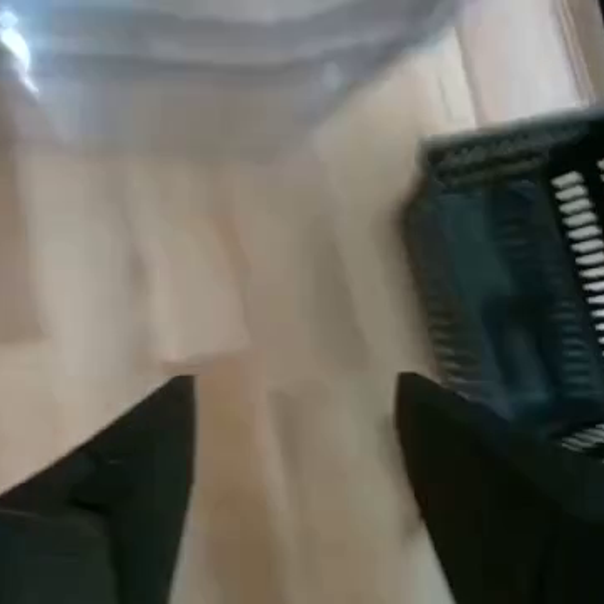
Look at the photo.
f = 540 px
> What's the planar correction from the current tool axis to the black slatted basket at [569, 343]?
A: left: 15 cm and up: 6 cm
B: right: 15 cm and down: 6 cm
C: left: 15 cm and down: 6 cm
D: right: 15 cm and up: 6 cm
B
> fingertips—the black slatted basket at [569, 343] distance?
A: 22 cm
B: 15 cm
A
